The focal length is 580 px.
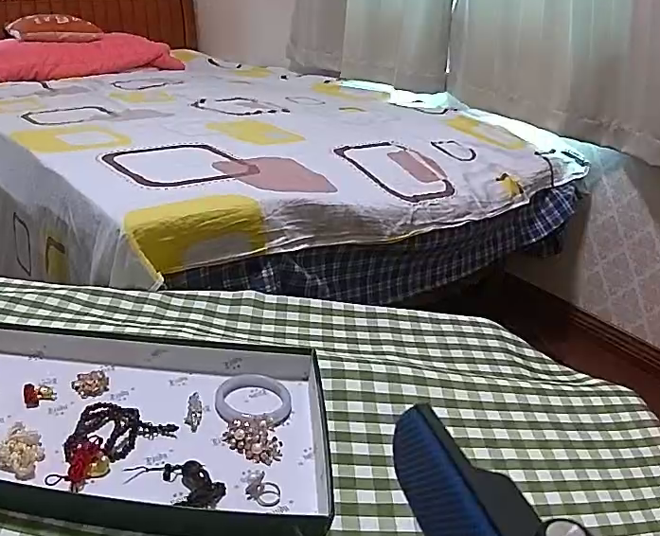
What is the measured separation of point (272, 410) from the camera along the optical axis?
1.676 ft

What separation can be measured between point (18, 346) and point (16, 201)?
56.3 centimetres

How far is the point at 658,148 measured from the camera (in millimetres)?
1412

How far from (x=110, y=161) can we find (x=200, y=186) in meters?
0.196

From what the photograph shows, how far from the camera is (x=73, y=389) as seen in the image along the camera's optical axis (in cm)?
48.5

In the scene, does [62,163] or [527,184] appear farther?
[527,184]

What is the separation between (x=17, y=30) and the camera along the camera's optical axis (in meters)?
2.013

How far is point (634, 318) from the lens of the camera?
163.7 cm

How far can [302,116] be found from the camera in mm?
1527

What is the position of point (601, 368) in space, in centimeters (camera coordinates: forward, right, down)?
(161.1, 84.2, 29.4)

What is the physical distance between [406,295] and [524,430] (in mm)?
678

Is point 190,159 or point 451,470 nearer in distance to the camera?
point 451,470

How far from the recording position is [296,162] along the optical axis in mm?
1093

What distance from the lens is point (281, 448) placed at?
0.467 meters

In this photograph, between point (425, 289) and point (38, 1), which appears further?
point (38, 1)

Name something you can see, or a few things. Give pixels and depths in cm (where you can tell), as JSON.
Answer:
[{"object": "white bangle", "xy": [253, 398]}, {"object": "dark-rimmed tray", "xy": [177, 521], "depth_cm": 35.6}]

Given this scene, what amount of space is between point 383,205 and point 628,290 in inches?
41.12

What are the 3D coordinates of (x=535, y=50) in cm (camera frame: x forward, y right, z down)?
(159.3, 64.9, -63.4)
